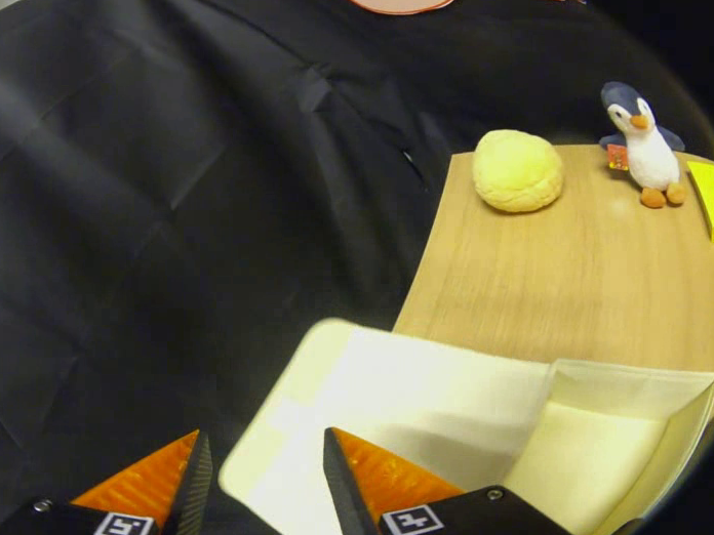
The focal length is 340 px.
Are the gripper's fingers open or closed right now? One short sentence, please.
The gripper is open.
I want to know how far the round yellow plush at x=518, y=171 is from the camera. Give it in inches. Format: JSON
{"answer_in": 18.5}
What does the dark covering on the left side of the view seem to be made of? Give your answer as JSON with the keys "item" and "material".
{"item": "dark covering", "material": "creased fabric or plastic sheeting"}
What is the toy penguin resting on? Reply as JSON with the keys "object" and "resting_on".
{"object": "toy penguin", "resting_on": "light wooden board"}
